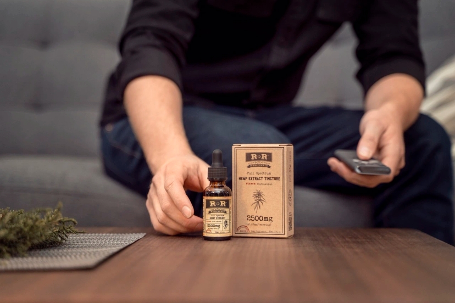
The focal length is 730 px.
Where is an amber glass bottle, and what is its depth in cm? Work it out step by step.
Location: (217, 202)
Edges: (217, 149), (217, 240)
Apparent size = 240 - 149 = 91 px
Physical size: about 10.3 cm
Distance from the camera = focal length * physical size / apparent size = 730 * 10.3 / 91 = 82.6 cm
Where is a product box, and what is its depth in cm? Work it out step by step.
Location: (263, 190)
Edges: (262, 144), (263, 236)
Apparent size = sqrt((263 - 262)^2 + (236 - 144)^2) = 92 px
Physical size: about 10.9 cm
Distance from the camera = focal length * physical size / apparent size = 730 * 10.9 / 92 = 86.5 cm
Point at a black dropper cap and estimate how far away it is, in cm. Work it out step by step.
Location: (217, 167)
Edges: (216, 149), (217, 180)
Apparent size = sqrt((217 - 216)^2 + (180 - 149)^2) = 31 px
Physical size: about 3.5 cm
Distance from the camera = focal length * physical size / apparent size = 730 * 3.5 / 31 = 82.4 cm
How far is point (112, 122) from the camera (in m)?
1.238
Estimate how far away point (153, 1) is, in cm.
111.7
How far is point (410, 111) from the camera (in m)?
1.114
